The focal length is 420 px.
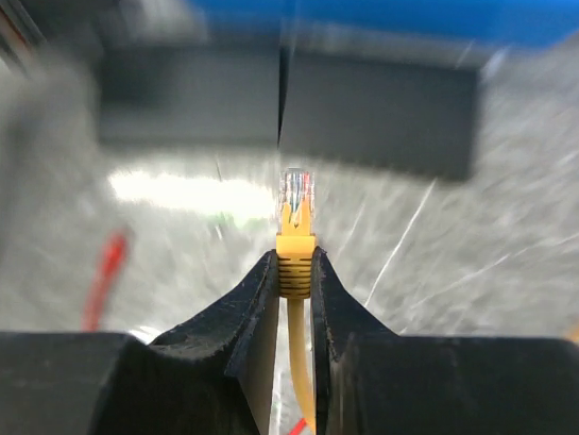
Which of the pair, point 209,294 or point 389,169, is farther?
point 209,294

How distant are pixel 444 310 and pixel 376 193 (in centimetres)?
11.5

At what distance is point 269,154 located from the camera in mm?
378

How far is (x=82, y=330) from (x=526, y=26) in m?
0.45

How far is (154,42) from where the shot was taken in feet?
1.23

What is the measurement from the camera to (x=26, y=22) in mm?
275

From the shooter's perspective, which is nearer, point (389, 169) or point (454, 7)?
point (454, 7)

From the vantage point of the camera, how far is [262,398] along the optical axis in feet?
0.33

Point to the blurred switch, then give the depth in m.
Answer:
(377, 113), 0.347 m

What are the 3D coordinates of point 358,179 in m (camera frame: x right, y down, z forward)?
(0.061, -0.034, 0.368)

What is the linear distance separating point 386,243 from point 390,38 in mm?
184

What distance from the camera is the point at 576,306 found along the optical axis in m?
0.34

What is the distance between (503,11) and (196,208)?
0.29 meters

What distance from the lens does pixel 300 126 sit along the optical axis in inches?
13.86

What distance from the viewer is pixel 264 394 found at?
10.2 cm

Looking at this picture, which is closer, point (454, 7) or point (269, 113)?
point (454, 7)

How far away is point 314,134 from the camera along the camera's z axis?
13.78 inches

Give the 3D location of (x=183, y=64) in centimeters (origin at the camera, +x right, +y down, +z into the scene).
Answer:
(-9.3, -13.5, 37.0)
